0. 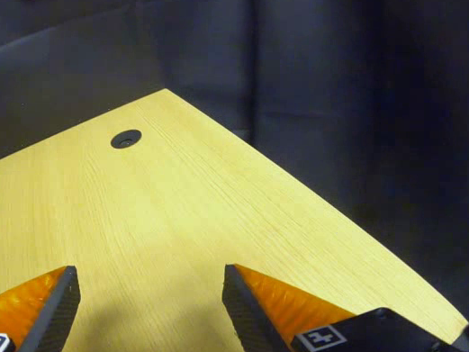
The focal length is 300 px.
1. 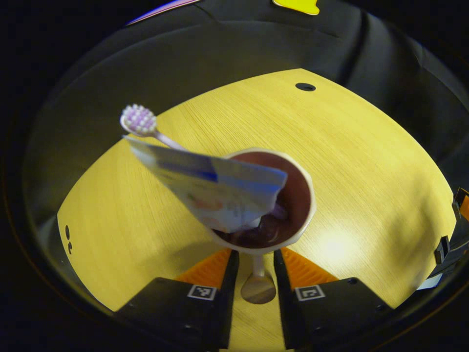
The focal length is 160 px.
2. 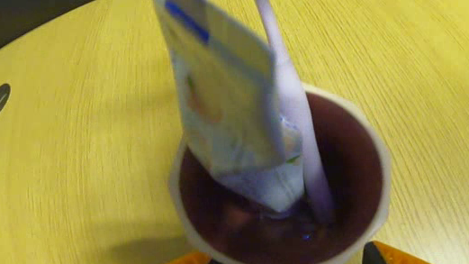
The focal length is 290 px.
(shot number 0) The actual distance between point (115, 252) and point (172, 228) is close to 6.6 cm.
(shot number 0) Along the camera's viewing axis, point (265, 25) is 46.4 cm out.
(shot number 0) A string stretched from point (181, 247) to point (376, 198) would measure 50.1 cm.
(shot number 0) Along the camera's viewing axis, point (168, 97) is 53.2 cm out.
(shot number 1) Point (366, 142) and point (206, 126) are 28.6 cm apart.
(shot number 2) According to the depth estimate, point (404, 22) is 23.2 cm from the camera.
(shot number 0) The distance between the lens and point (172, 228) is 29.9 cm.
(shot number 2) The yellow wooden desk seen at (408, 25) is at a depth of 23.0 cm.
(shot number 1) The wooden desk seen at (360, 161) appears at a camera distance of 18.5 cm.
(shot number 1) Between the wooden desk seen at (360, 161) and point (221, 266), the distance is 24.7 cm.
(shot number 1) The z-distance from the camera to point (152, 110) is 26.4 cm.
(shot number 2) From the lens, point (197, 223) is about 9.9 cm away.
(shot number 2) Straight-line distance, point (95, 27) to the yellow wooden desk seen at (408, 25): 35.5 cm.
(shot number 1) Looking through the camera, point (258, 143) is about 22.2 cm away.
